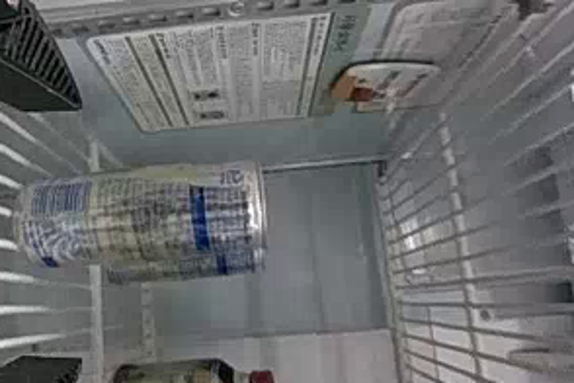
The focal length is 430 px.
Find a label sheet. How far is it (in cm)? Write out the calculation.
Pixel: (217, 79)
Edge pixels: (109, 83), (319, 64)
Apparent span = sqrt((319 - 109)**2 + (83 - 64)**2) = 211 px
Real span ~ 14.1 cm
Distance from the camera = focal length * real span / apparent span = 430 * 14.1 / 211 = 28.7 cm
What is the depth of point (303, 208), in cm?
50.4
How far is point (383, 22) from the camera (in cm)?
24.1
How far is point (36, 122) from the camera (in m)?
0.269
